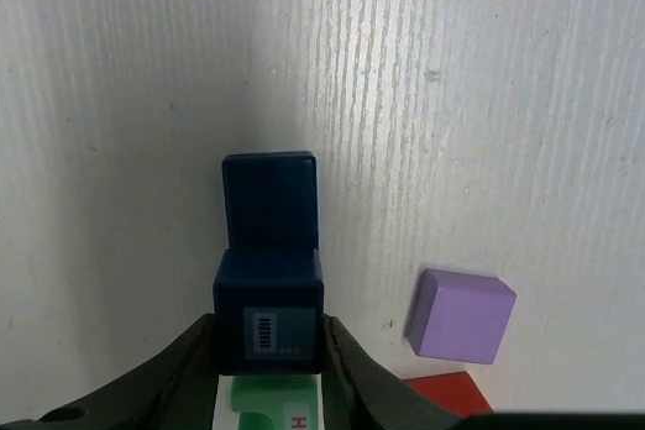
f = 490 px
Which sits closer to the frame's left border: the dark blue cube at 269,328 or the red block at 449,392?
the dark blue cube
Which side of centre, left or right, is the only one the purple block at 461,315 is absent from?
left
Viewing this image upside down (turned, not mirrored), which side of the purple block at 461,315 is the dark blue cube at 269,328 on, left or right?
right
